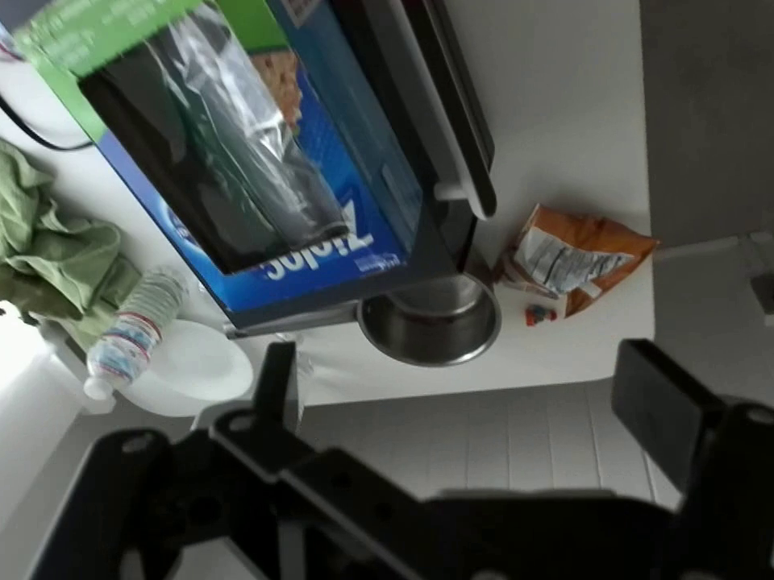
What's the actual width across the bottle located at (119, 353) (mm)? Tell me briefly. The bottle located at (119, 353) is roughly 54 mm across.
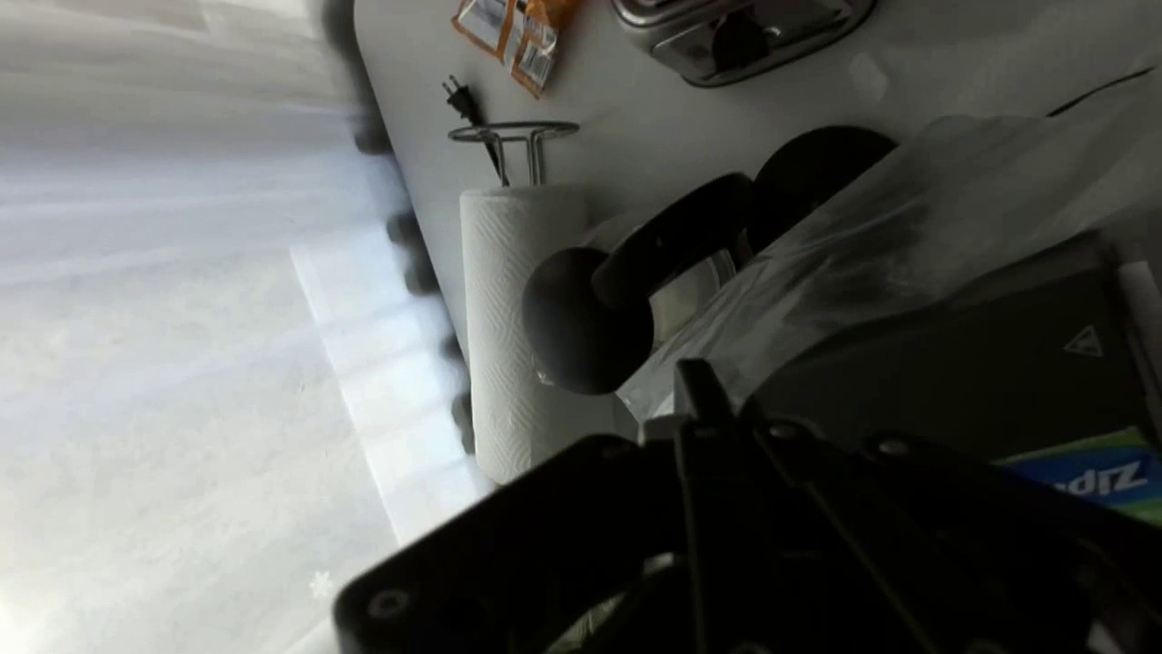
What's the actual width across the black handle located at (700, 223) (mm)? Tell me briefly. The black handle located at (700, 223) is roughly 44 mm across.
